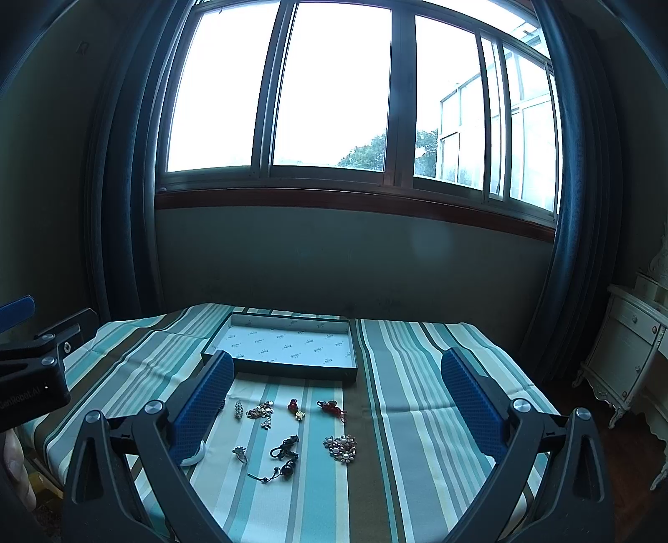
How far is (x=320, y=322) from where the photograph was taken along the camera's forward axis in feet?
2.175

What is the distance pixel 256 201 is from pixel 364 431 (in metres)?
0.835

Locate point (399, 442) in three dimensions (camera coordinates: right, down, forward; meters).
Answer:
(0.096, 0.253, 0.336)

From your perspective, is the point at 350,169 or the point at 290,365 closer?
the point at 290,365

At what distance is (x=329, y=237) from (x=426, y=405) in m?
0.693

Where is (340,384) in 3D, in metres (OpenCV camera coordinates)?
(0.004, 0.202, 0.472)

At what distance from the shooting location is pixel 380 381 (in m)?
0.489

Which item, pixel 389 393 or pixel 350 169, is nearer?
pixel 389 393

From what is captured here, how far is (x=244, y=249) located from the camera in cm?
95.6

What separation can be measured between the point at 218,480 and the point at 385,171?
1.113 m

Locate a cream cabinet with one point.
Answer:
(625, 346)

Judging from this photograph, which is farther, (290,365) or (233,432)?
(290,365)

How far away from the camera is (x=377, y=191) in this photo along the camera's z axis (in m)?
0.960

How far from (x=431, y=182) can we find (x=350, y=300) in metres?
0.630

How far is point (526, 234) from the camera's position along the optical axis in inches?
37.89

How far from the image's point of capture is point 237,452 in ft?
0.924

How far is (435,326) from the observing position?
0.771 metres

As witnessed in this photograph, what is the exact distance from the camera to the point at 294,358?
54.2cm
